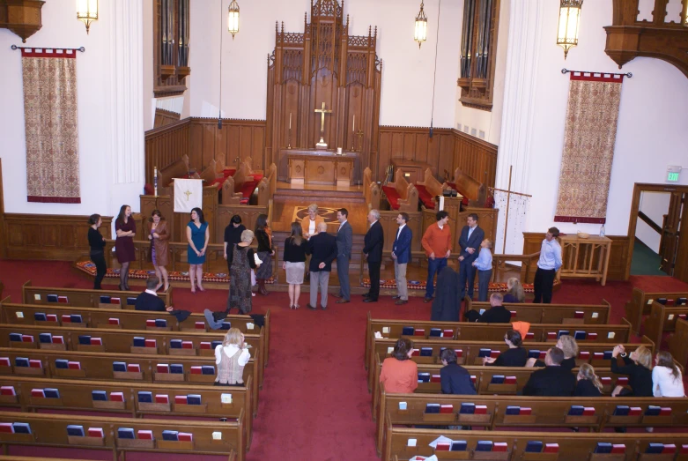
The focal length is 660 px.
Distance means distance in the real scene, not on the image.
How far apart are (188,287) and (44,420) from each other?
231 inches

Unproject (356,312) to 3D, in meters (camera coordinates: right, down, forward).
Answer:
(0.19, 1.29, 10.41)

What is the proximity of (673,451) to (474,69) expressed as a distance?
12.2m

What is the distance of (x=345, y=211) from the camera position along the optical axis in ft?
33.5

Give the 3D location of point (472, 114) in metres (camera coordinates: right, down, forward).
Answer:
(3.23, -2.92, 16.66)

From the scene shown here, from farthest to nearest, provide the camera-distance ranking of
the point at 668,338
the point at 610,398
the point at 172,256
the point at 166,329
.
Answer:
the point at 172,256
the point at 668,338
the point at 166,329
the point at 610,398

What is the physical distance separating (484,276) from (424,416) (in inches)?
172

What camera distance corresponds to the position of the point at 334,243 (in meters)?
10.0

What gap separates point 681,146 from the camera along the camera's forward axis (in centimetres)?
1304

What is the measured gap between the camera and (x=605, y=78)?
12.7 m

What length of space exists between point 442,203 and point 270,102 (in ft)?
26.7

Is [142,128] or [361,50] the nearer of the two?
[142,128]

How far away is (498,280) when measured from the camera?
12430mm

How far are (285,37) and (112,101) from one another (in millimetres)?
7292

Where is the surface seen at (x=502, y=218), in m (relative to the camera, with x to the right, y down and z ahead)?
(3.16, -0.25, 13.21)

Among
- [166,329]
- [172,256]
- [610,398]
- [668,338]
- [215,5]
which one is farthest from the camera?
[215,5]

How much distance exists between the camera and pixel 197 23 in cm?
1828

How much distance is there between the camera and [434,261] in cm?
1066

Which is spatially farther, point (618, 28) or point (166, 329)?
point (618, 28)

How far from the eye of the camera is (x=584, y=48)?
12539mm

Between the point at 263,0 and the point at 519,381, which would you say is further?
the point at 263,0

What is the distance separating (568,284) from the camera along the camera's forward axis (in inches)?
504

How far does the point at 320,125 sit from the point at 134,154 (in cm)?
728
